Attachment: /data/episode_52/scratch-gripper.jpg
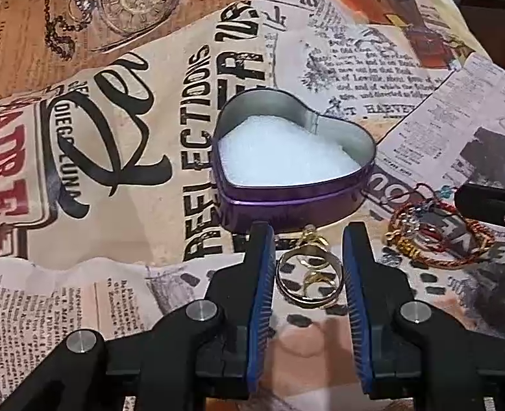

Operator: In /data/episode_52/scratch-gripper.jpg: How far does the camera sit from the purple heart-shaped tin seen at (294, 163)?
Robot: around 23.7 centimeters
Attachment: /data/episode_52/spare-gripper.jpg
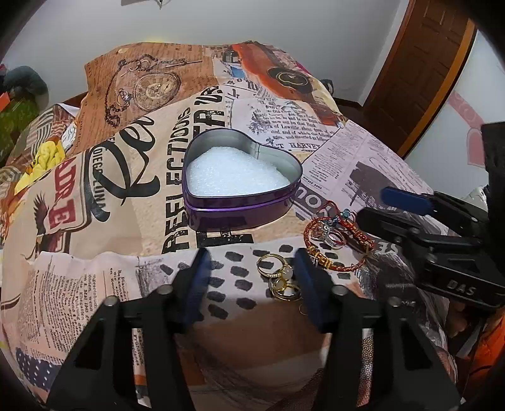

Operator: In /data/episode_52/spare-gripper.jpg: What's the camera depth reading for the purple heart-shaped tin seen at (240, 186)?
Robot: around 15.1 centimeters
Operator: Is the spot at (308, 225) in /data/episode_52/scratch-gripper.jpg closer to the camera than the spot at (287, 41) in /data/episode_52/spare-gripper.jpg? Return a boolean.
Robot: true
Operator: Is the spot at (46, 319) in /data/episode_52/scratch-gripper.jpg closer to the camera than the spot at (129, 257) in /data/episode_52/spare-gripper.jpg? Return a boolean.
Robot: false
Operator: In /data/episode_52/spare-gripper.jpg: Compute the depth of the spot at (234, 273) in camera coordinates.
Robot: around 12.1 centimeters
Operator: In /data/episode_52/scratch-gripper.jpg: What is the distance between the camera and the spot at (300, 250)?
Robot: around 21.7 centimeters
